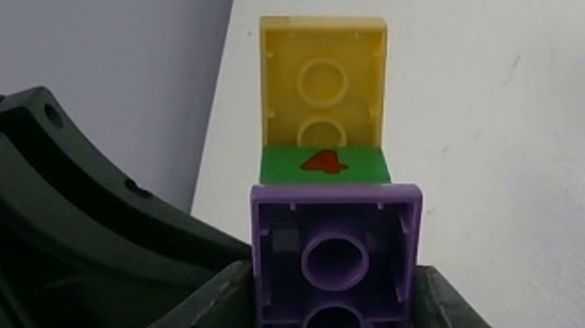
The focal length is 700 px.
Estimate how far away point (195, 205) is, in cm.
69.3
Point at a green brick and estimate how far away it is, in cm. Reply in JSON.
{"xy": [286, 166], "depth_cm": 14.9}
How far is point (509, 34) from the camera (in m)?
0.35
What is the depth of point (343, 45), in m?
0.16
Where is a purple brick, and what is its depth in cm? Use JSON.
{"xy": [334, 246], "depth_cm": 14.1}
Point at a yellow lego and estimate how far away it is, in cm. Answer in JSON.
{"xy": [321, 65], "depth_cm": 15.8}
